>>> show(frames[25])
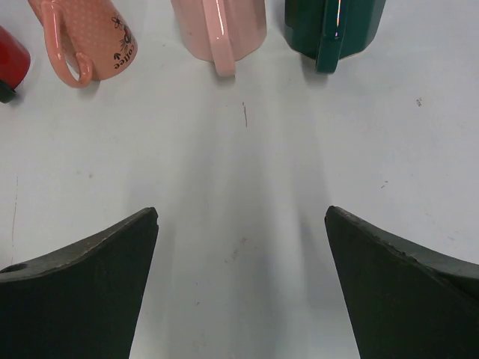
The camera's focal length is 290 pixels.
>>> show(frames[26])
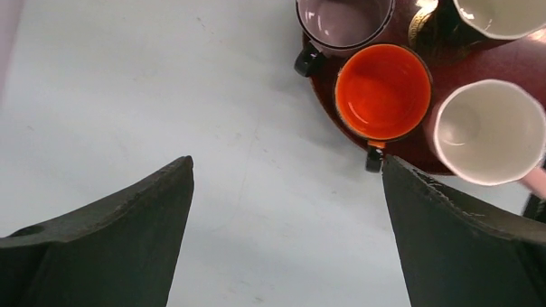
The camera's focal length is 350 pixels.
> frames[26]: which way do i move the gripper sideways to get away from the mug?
left
